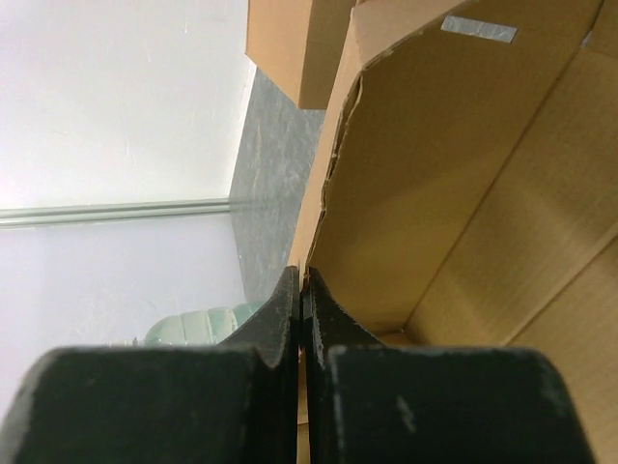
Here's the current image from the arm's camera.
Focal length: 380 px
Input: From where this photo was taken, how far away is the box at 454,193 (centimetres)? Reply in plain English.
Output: Around 18.0 centimetres.
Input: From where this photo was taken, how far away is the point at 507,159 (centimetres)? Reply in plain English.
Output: Around 17.1 centimetres.
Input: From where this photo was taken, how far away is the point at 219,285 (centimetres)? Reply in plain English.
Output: Around 85.5 centimetres.
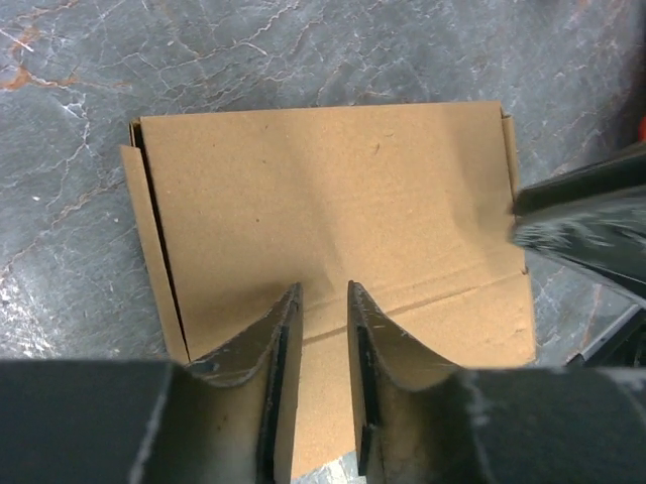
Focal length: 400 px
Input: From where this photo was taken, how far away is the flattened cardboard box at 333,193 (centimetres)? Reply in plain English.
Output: Around 16.0 centimetres.
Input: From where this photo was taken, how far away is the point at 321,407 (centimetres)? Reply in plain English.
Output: Around 15.8 centimetres.
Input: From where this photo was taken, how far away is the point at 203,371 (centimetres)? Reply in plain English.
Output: Around 7.2 centimetres.
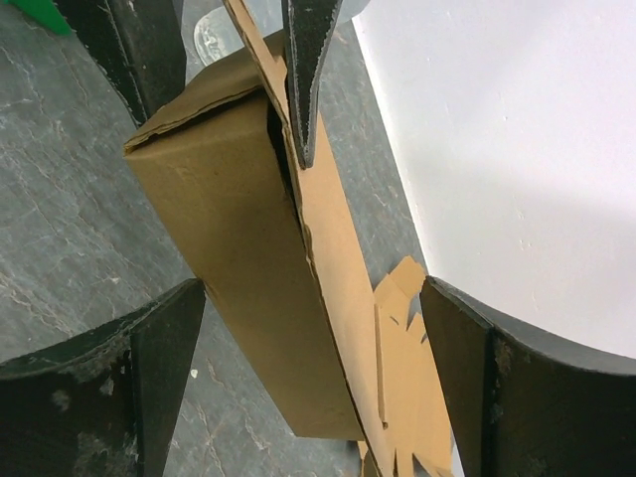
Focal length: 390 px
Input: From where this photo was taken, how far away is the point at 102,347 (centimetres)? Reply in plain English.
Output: Around 8.4 centimetres.
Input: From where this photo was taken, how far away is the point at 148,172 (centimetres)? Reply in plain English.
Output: Around 11.2 centimetres.
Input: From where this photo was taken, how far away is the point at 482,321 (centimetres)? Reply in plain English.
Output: Around 9.9 centimetres.
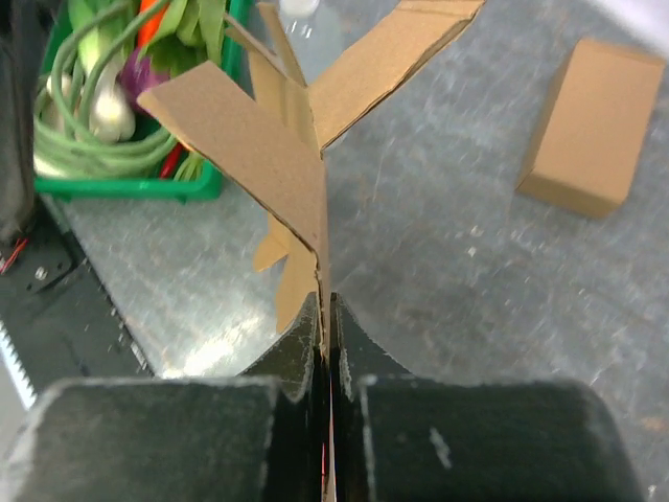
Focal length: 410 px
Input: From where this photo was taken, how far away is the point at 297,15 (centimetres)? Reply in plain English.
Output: Around 56.2 centimetres.
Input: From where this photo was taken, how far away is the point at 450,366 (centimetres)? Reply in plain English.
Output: Around 41.2 centimetres.
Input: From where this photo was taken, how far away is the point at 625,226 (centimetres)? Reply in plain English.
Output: Around 43.7 centimetres.
